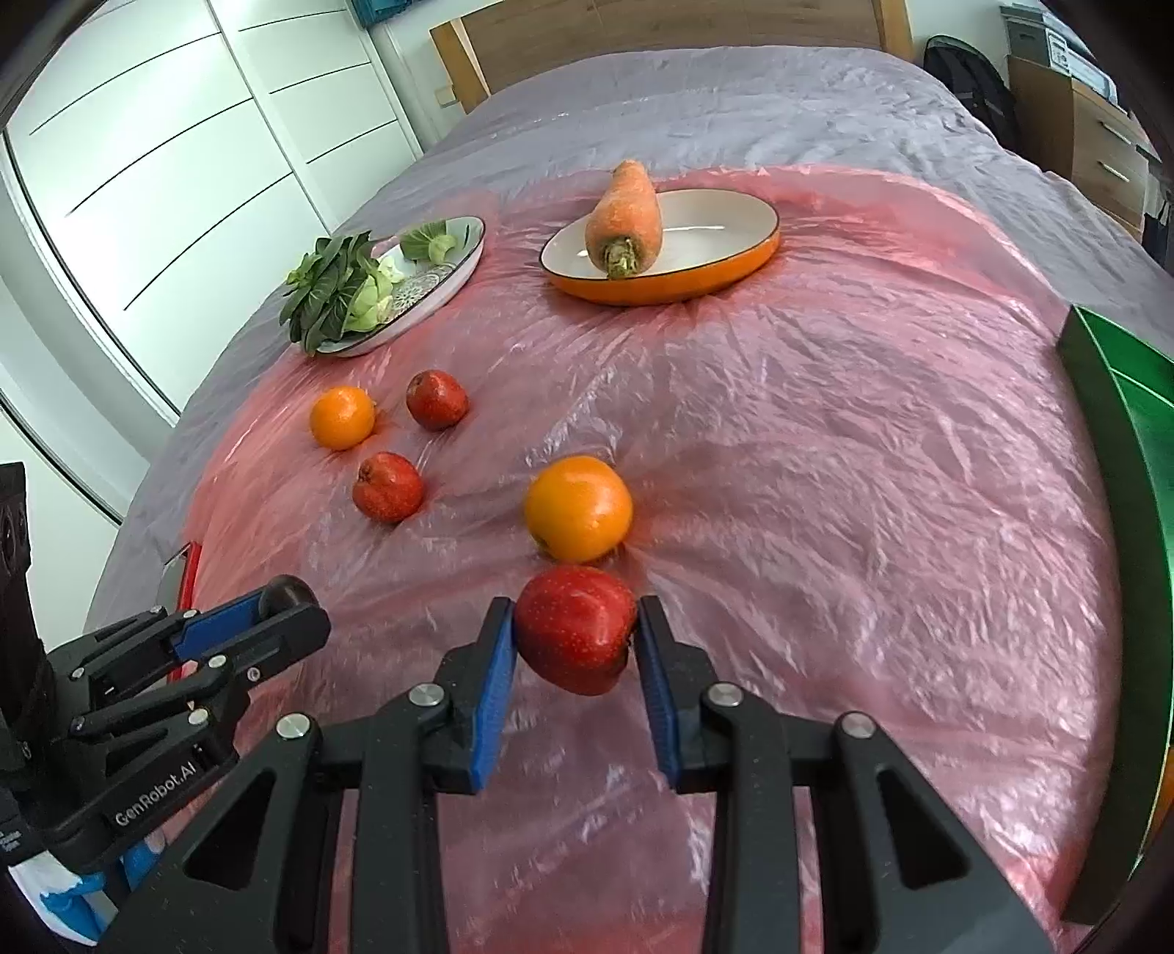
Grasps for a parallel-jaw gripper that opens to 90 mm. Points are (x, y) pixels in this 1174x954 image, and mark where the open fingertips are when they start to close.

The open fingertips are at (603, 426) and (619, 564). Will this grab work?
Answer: No

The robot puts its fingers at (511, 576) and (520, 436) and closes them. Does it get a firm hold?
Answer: No

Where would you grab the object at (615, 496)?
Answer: [[487, 525], [670, 480]]

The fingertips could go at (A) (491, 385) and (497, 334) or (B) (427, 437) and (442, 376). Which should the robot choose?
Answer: B

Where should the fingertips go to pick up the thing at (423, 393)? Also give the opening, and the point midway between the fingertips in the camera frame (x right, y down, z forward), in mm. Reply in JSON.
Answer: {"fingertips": [[410, 438], [462, 371]], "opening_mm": 49, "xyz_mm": [-72, -47, 228]}

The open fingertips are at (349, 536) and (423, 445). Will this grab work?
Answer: Yes

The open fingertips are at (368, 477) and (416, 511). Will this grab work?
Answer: Yes

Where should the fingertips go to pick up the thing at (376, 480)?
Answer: [[336, 525], [446, 450]]

